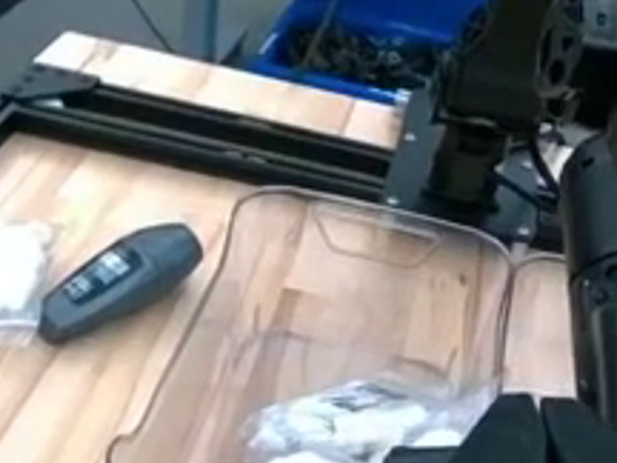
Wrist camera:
1. Would you say the point at (141,215) or the point at (61,318) is farther from the camera?
The point at (141,215).
2. Would you say the point at (527,344) or the point at (318,67) is farther from the camera?
The point at (318,67).
3. Would you say the point at (461,381) or the point at (292,210) is farther from the camera?
The point at (292,210).
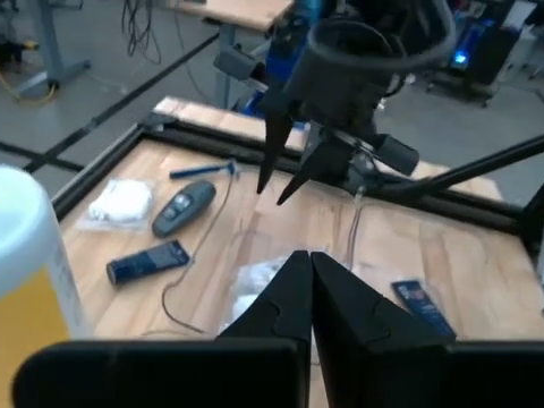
4. Would you say the point at (424,160) or the point at (464,200) is farther from the camera?
The point at (424,160).
5. Would you say the point at (91,17) or the point at (389,247) is farther from the camera?
The point at (91,17).
6. Would you say the point at (214,219) or the point at (509,173) is farther from the camera?
The point at (509,173).
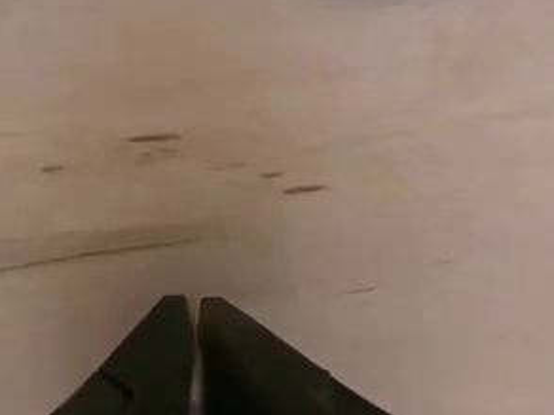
7. Would you say the point at (141,4) or the point at (535,154) is farther from the camera?
The point at (535,154).
